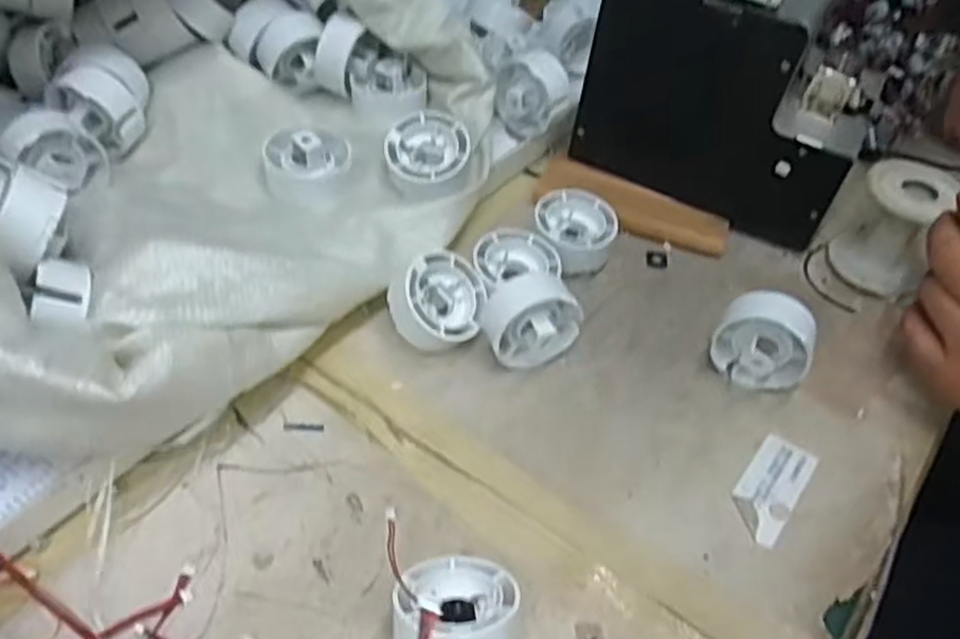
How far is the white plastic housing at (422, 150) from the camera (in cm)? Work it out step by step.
Edge pixels: (383, 150), (473, 150)
Physical span ≈ 5.8 cm
Span in the image = 473 - 383 = 90 px
Focal length ≈ 770 px
Distance = focal length × physical span / span in the image = 770 × 5.8 / 90 = 49.6 cm
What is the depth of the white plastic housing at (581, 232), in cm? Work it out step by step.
Edge pixels: (573, 187), (573, 276)
Physical span ≈ 5.8 cm
Span in the image = 276 - 187 = 89 px
Distance = focal length × physical span / span in the image = 770 × 5.8 / 89 = 50.2 cm
